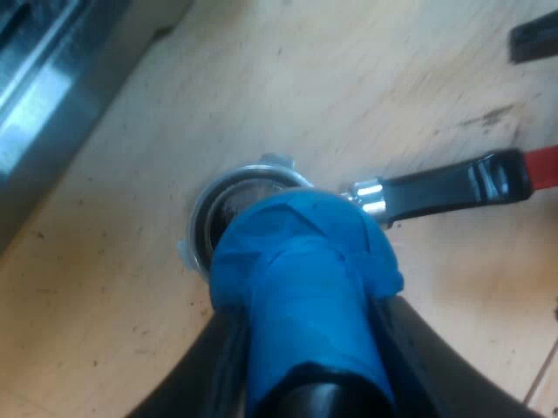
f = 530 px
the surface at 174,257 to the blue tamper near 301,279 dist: 15 cm
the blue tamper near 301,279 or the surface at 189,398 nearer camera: The surface at 189,398
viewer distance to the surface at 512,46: 28 cm
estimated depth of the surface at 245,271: 12 cm
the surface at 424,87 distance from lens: 27 cm
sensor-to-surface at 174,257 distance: 25 cm
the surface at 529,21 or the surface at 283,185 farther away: The surface at 529,21
